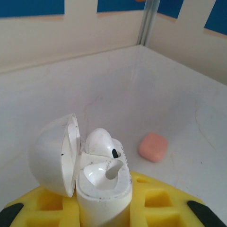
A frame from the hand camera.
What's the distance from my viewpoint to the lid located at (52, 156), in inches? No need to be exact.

Maybe 2 inches.

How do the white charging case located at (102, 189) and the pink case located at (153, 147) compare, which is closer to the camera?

The white charging case is closest.

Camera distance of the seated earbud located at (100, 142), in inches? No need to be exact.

That's 3 inches.

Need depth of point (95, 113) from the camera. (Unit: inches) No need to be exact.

16 inches, roughly.

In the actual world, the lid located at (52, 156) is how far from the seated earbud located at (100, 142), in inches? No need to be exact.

Looks like 1 inch.

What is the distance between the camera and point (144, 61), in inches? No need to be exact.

Maybe 27 inches.

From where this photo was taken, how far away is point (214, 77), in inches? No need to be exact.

It's roughly 27 inches from the lens.

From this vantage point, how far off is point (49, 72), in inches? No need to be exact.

It's 21 inches away.

